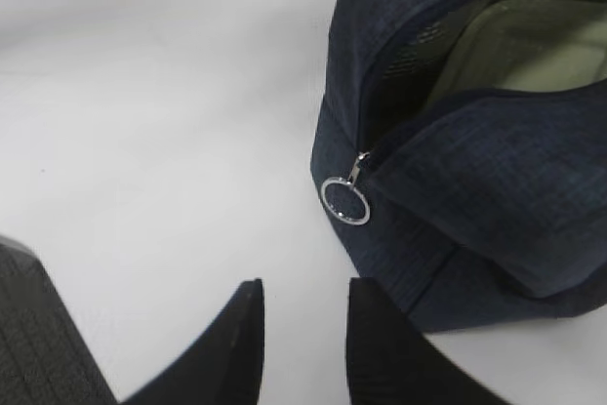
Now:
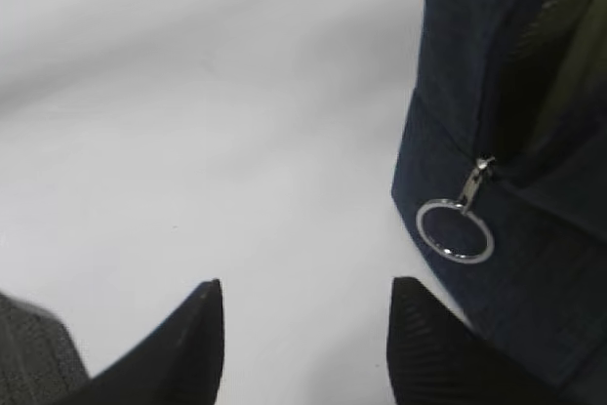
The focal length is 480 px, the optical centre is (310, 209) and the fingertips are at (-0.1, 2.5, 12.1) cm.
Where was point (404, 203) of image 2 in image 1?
[317, 178]
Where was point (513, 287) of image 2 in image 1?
[380, 242]
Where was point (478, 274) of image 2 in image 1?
[362, 233]
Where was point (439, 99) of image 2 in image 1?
[338, 106]
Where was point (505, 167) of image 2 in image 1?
[377, 164]
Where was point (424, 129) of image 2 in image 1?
[329, 125]
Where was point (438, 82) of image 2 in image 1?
[336, 95]
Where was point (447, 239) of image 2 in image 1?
[341, 206]
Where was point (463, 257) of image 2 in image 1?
[350, 219]
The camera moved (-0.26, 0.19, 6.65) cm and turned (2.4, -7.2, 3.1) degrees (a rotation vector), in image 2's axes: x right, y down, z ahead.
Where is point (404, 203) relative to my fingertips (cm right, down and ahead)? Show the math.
Same point in image 1: (317, 178)
Lens distortion: small
Corrected for the turn = (317, 178) rotated by (-2.4, 7.2, -3.1) degrees = (377, 196)
Disparity in x = 377 - 404 = -27 px
Pixels from centre = 377 - 310 = 67 px
Depth = (focal length × move right - pixels from centre × move ahead) / disparity = (480 × (-0.26) - 67 × 6.65) / (-27) = (-124.8 - 445.55) / (-27) = -570.35 / (-27) = 21.1 cm
Right of the camera = (x - centre x) × depth / focal length = (404 - 310) × 21.1 / 480 = 4.1 cm
Down from the camera = (y - centre y) × depth / focal length = (203 - 209) × 21.1 / 480 = -0.3 cm
From the fingertips = (right, down, depth) - fingertips = (4.1, -0.3, 21.1) - (-0.1, 2.5, 12.1) = (4.2, -2.8, 9.0) cm
Between the fingers? no
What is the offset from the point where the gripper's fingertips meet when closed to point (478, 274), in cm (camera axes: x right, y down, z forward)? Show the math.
Same point in image 1: (362, 233)
Lens distortion: small
Corrected for the turn = (362, 233) rotated by (-2.4, 7.2, -3.1) degrees = (426, 249)
Disparity in x = 426 - 478 = -52 px
Pixels from centre = 426 - 310 = 116 px
Depth = (focal length × move right - pixels from centre × move ahead) / disparity = (480 × (-0.26) - 116 × 6.65) / (-52) = (-124.8 - 771.4) / (-52) = -896.2 / (-52) = 17.2 cm
Right of the camera = (x - centre x) × depth / focal length = (478 - 310) × 17.2 / 480 = 6.0 cm
Down from the camera = (y - centre y) × depth / focal length = (274 - 209) × 17.2 / 480 = 2.3 cm
From the fingertips = (right, down, depth) - fingertips = (6.0, 2.3, 17.2) - (-0.1, 2.5, 12.1) = (6.1, -0.2, 5.1) cm
Between the fingers? no
